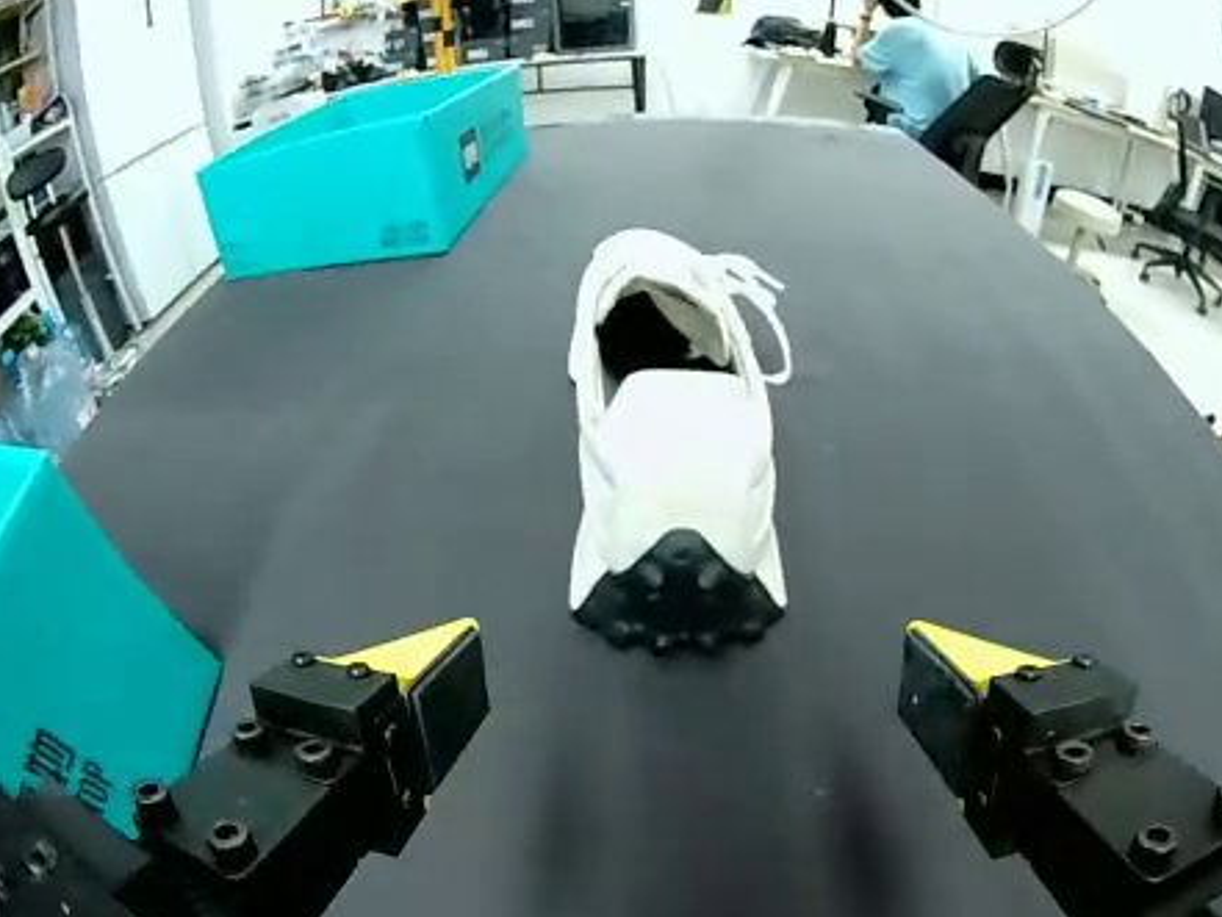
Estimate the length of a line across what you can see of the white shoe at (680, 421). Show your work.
True span ≈ 16.8 cm
Endpoints: (680, 242), (680, 644)
Span in pixels = 644 − 242 = 402 px
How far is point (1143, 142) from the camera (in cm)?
291.3
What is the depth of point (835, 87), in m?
2.661
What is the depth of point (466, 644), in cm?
9.5
